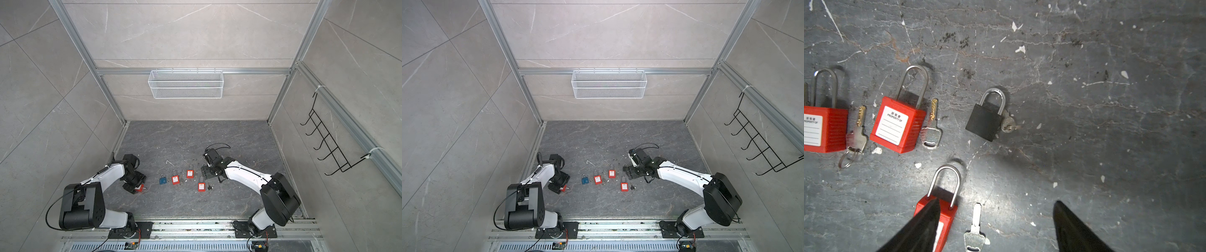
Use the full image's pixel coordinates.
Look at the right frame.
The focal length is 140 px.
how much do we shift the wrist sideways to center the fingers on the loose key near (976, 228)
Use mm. Left by 21 mm
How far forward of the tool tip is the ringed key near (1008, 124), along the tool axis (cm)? 7.7 cm
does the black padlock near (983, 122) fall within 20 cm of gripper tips Yes
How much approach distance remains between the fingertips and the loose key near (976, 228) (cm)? 3.2 cm
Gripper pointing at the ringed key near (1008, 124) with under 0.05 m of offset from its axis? Yes
